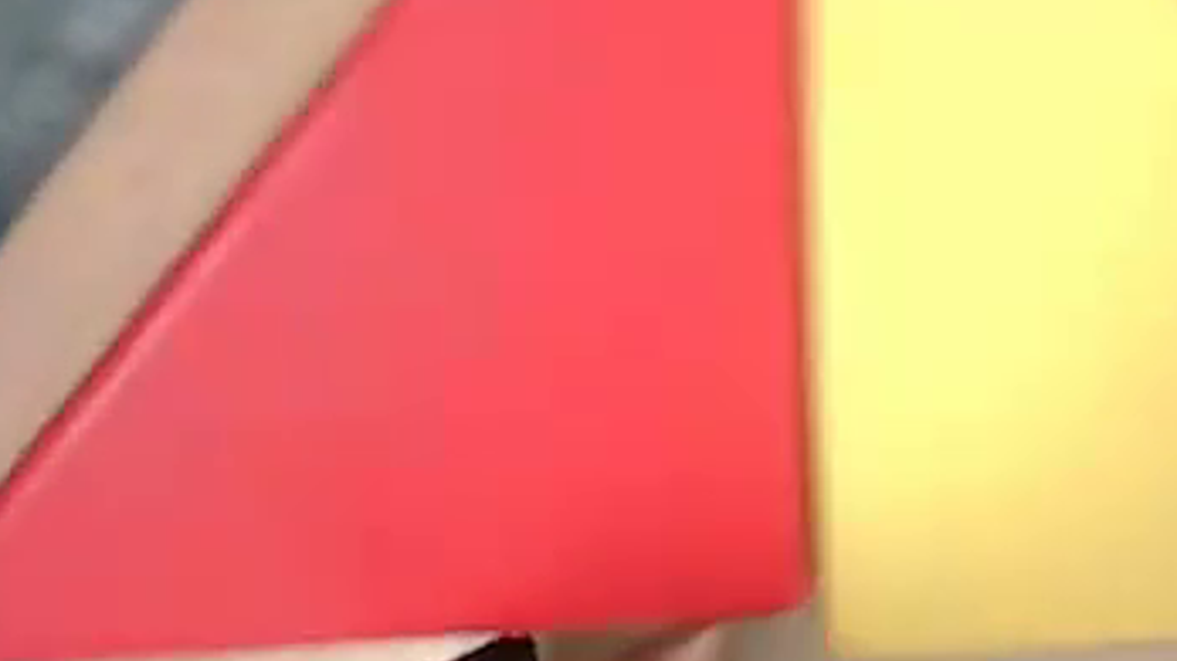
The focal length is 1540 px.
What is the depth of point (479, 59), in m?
0.107
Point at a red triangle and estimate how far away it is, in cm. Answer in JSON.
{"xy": [469, 367], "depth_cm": 11.4}
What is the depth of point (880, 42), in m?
0.106
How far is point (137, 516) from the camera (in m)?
0.118
